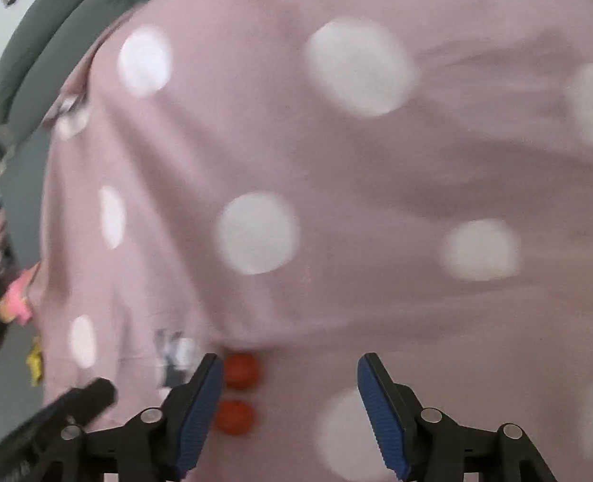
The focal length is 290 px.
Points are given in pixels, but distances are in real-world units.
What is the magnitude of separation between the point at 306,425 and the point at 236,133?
0.791 ft

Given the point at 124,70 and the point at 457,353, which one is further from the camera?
the point at 124,70

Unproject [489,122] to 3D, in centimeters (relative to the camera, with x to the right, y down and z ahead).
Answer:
(13.7, -9.1, 16.7)

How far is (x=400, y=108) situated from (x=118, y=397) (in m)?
0.381

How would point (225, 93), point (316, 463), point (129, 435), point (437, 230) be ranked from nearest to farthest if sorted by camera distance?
1. point (129, 435)
2. point (316, 463)
3. point (225, 93)
4. point (437, 230)

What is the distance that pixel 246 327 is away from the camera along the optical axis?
0.764 feet

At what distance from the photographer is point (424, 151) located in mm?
198

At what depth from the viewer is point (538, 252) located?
0.663 feet

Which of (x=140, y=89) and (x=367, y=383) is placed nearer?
(x=367, y=383)

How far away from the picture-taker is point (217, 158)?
0.248 m

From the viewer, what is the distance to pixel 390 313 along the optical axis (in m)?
0.206

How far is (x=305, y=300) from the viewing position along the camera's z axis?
22.8cm

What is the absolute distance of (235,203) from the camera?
257 millimetres

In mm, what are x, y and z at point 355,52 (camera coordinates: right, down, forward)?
(40, -132, 170)

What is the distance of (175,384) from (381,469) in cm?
19.8

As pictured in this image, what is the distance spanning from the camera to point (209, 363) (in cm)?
9.7

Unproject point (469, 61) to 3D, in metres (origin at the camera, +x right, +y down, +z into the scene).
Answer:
(0.115, -0.127, 0.147)

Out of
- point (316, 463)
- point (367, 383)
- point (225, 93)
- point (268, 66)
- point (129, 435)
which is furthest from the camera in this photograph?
point (225, 93)

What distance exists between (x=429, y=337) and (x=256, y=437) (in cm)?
15.7

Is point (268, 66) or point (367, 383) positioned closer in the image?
point (367, 383)

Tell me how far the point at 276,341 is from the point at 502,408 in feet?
0.607

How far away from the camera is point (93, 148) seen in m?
0.291

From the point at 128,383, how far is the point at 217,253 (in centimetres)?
18.0
